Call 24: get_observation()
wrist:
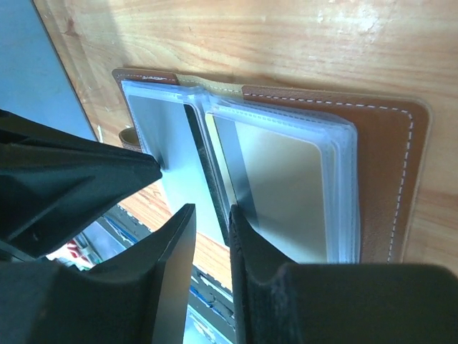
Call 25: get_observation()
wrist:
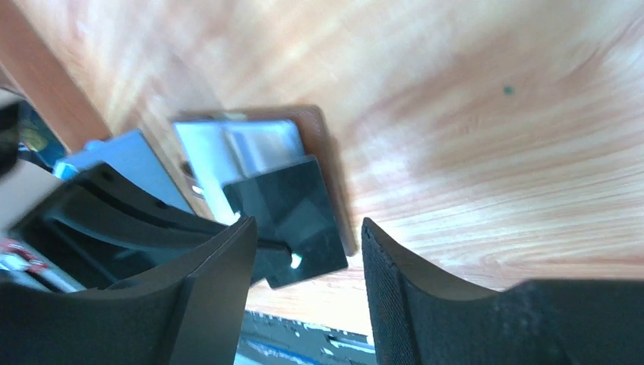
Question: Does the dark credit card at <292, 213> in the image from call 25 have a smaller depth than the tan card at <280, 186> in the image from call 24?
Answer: No

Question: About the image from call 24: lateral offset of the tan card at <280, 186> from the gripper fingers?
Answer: Right 2.7 cm

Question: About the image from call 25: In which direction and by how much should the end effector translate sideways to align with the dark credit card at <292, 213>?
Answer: Left 1.0 cm

